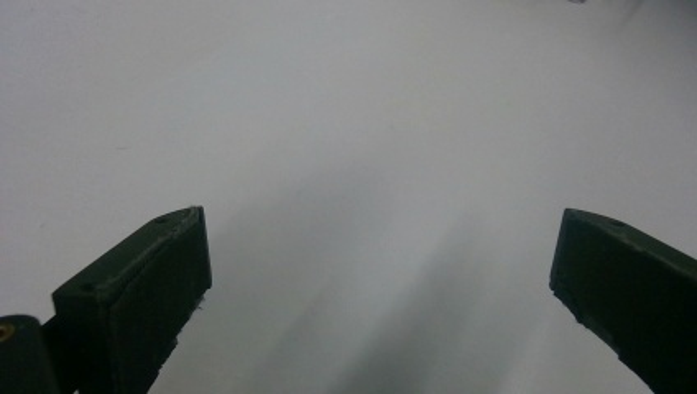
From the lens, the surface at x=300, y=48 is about 22 cm away.
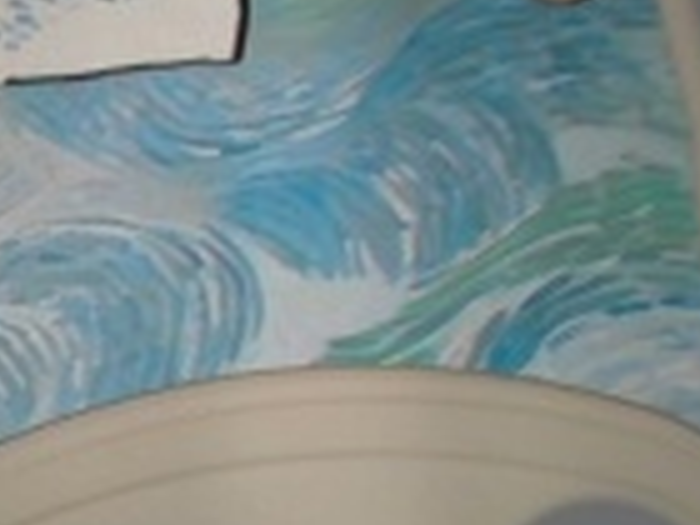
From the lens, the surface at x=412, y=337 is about 8 cm away.
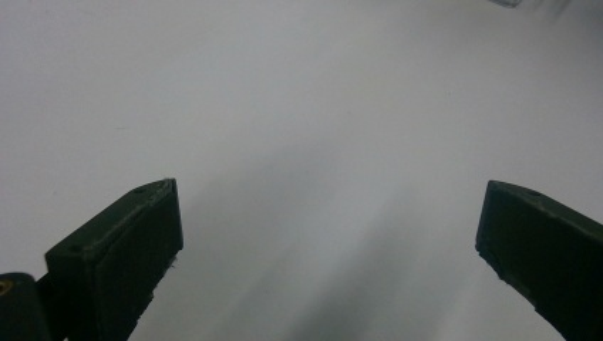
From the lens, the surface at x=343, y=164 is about 17 cm away.
